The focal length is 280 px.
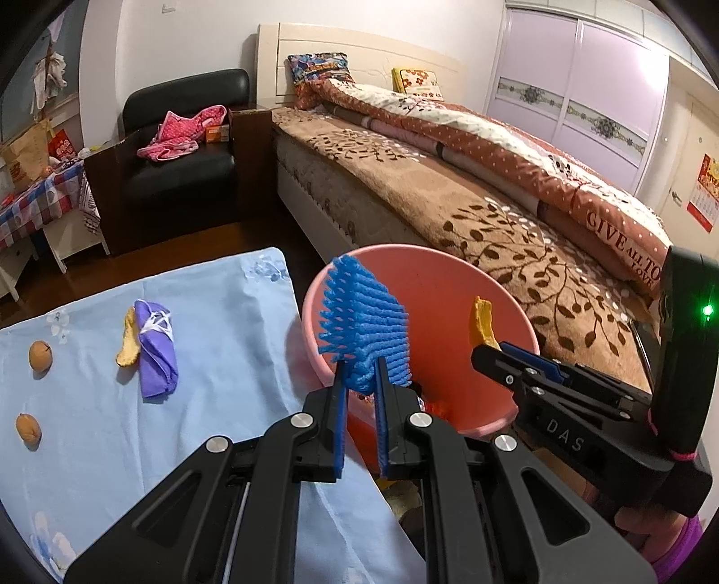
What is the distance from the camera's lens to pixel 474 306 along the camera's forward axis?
184 mm

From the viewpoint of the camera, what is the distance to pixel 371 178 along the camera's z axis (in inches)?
22.01

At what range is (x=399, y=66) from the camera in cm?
151.0

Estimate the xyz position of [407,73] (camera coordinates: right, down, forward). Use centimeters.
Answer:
(34.2, -163.1, 151.1)

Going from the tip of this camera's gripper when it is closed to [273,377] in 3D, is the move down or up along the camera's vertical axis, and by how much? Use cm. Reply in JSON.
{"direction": "down", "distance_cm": 2.9}

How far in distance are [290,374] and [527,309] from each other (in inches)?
11.79

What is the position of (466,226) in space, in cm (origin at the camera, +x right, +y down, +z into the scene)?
(17.1, -11.3, 41.7)

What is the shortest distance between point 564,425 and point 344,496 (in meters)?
0.141

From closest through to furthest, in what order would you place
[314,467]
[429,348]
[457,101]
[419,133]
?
[314,467] < [429,348] < [419,133] < [457,101]

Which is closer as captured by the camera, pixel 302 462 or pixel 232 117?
pixel 302 462

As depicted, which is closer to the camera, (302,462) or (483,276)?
(302,462)

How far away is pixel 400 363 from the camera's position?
0.151 meters

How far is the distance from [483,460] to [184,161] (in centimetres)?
136.9

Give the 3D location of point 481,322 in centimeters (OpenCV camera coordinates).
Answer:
(8.4, 1.8, 17.9)

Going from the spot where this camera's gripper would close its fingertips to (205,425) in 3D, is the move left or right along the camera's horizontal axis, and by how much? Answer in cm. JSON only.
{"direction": "left", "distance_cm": 12.1}

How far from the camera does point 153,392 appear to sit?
0.172 meters

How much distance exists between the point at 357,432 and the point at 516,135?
2.327 ft

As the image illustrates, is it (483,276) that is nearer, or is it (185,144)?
(483,276)

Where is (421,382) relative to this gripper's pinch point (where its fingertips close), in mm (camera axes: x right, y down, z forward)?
(99, 105, 296)

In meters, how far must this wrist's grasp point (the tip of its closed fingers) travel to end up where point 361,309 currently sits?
0.031

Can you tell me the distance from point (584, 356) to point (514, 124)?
2.874 m

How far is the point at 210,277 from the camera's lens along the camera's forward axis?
27.0cm

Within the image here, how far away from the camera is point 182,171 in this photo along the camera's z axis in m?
0.926

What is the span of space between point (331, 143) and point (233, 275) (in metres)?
0.635

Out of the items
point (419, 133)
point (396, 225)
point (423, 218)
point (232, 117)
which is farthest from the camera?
point (232, 117)

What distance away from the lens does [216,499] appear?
4.6 cm

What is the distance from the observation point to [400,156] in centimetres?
64.8
